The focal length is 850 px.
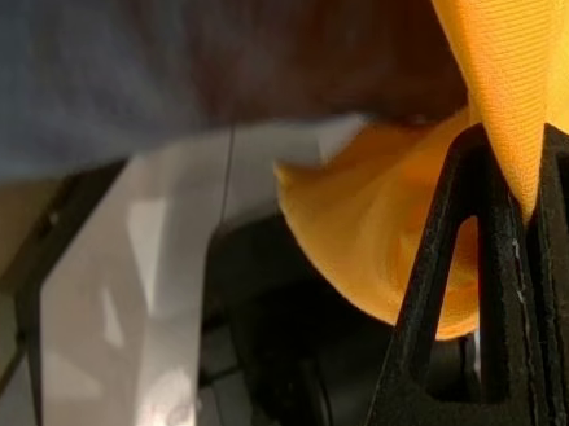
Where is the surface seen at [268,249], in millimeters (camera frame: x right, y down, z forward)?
(-7, 21, 508)

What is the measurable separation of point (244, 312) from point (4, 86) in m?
0.392

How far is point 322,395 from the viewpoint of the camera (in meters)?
0.591

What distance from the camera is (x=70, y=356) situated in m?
0.482

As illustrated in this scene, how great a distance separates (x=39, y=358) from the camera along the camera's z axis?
1.581 feet

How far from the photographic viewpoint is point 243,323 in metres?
0.530

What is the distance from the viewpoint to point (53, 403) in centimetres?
48.7

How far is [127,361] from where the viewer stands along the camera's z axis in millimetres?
486

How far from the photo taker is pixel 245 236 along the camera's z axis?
497 millimetres

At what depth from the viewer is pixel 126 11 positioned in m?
0.141

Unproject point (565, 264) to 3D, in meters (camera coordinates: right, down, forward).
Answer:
(0.033, 0.006, 0.097)

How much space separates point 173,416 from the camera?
1.641 feet

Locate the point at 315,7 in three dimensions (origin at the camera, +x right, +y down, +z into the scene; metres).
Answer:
(0.006, -0.037, 0.153)
